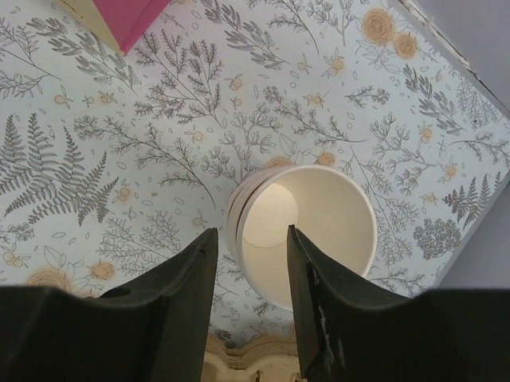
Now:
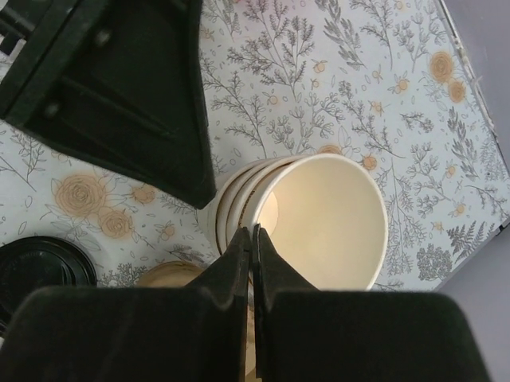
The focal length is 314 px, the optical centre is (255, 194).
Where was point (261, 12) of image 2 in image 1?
[154, 53]
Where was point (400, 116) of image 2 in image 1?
[346, 98]
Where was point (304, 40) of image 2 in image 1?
[209, 63]
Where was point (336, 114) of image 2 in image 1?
[271, 124]
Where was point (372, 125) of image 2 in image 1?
[316, 120]
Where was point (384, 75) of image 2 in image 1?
[312, 62]
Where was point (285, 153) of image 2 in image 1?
[229, 184]
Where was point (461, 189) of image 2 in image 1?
[446, 149]
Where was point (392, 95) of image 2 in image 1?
[329, 80]
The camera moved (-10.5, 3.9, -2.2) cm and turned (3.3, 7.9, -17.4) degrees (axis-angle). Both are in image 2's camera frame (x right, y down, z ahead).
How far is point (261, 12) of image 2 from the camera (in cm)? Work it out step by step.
In image 1: (154, 53)
Lens distortion: small
With the camera's turn undone = (154, 53) rotated by (-3.3, -7.9, 17.4) degrees = (154, 38)
Shift in x = 154 - 261 = -107 px
Pixels from centre = 154 - 255 = -101 px
Depth = (focal length * move right - pixels from centre * move ahead) / shift = (314 * (-10.5) - (-101) * (-2.2)) / (-107) = (-3297 - 222.2) / (-107) = -3519.2 / (-107) = 32.9 cm
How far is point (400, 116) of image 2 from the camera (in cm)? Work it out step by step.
In image 1: (346, 98)
Lens distortion: small
With the camera's turn undone = (346, 98) rotated by (-3.3, -7.9, 17.4) degrees = (321, 144)
Shift in x = 321 - 400 = -79 px
Pixels from centre = 321 - 255 = 66 px
Depth = (focal length * move right - pixels from centre * move ahead) / shift = (314 * (-10.5) - 66 * (-2.2)) / (-79) = (-3297 - (-145.2)) / (-79) = -3151.8 / (-79) = 39.9 cm
